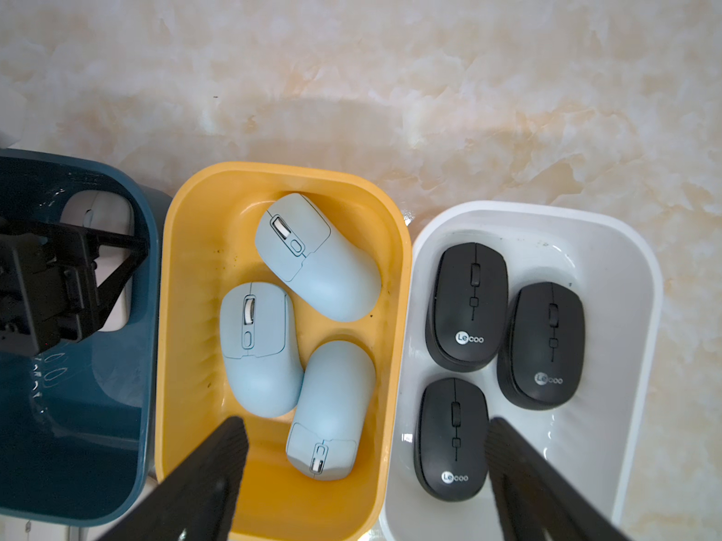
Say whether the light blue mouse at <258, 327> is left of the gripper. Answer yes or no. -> Yes.
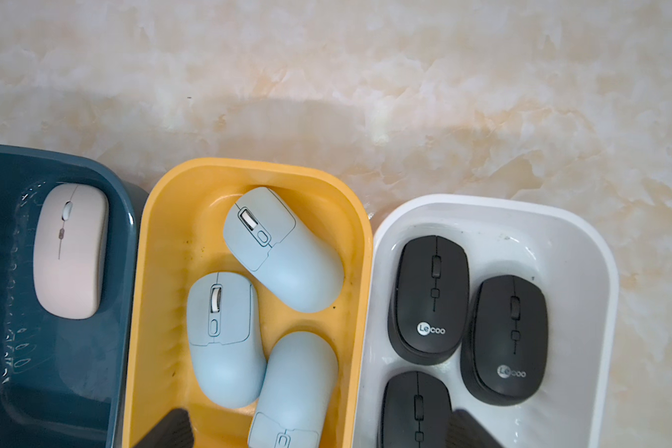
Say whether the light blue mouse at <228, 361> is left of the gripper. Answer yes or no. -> Yes.
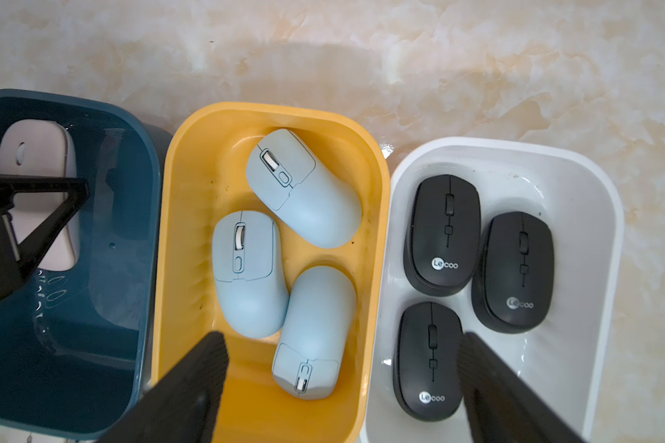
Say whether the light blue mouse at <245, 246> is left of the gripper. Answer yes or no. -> Yes.
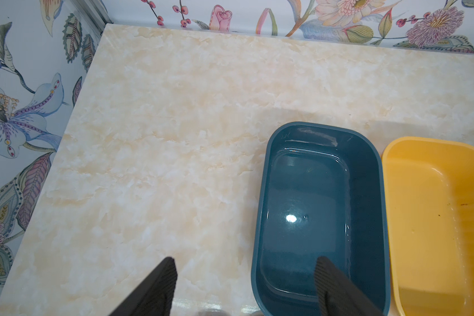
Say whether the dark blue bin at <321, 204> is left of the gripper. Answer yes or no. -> No.
